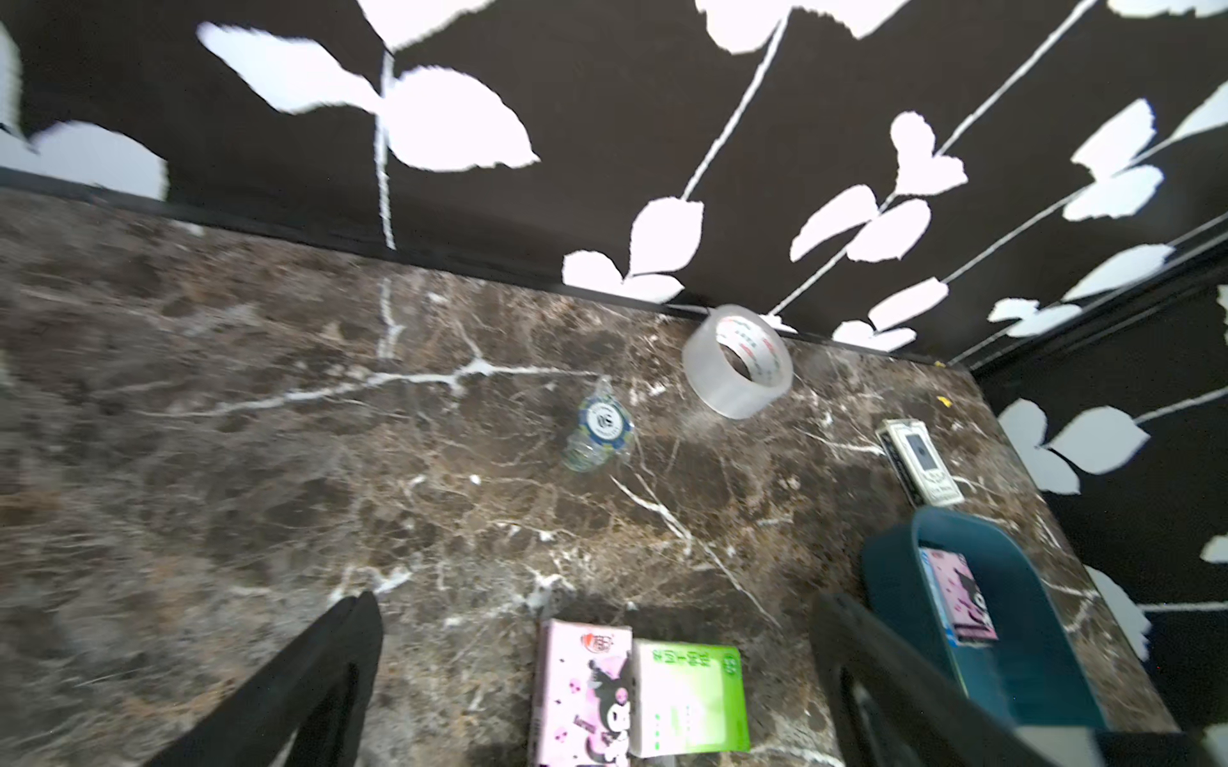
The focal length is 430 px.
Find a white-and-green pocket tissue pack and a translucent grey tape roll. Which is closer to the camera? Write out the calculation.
White-and-green pocket tissue pack: at (688, 712), depth ~ 25.3 cm
Translucent grey tape roll: at (731, 328), depth ~ 45.0 cm
Depths: 25.3 < 45.0
Answer: white-and-green pocket tissue pack
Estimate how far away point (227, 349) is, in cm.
27.4
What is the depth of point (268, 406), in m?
0.268
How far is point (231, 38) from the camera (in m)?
0.250
